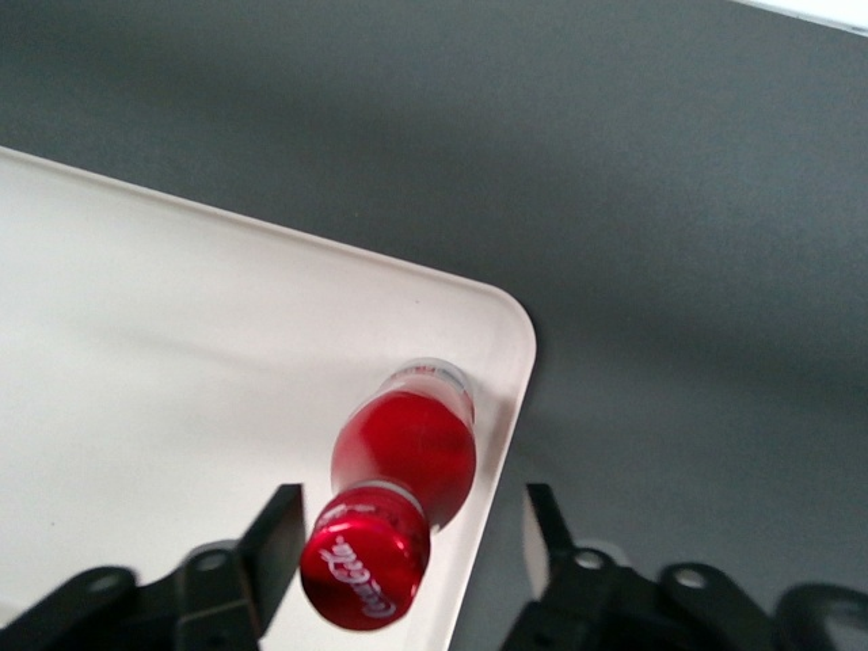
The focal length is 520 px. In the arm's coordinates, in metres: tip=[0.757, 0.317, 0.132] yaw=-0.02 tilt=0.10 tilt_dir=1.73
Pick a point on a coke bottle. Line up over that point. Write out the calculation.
Coke bottle: pixel (404, 469)
Where the gripper would land: (407, 505)
Gap right in the image ≈ -0.002 m
Gap up in the image ≈ 0.007 m
Image right, in the arm's axes = (cos(yaw), sin(yaw)) = (cos(-0.02), sin(-0.02)) = (1.000, -0.020)
Image up, in the arm's axes = (-sin(yaw), cos(yaw)) = (0.020, 1.000)
Move = gap right · image right + gap up · image up = -0.002 · (1.000, -0.020) + 0.007 · (0.020, 1.000) = (-0.002, 0.007) m
Goal = tip + move = (0.757, 0.317) + (-0.002, 0.007) = (0.755, 0.324) m
Distance to move = √((-0.002)² + 0.007²) = 0.007 m
Lined up before moving (within 0.02 m)? 0.007 < 0.02, so yes
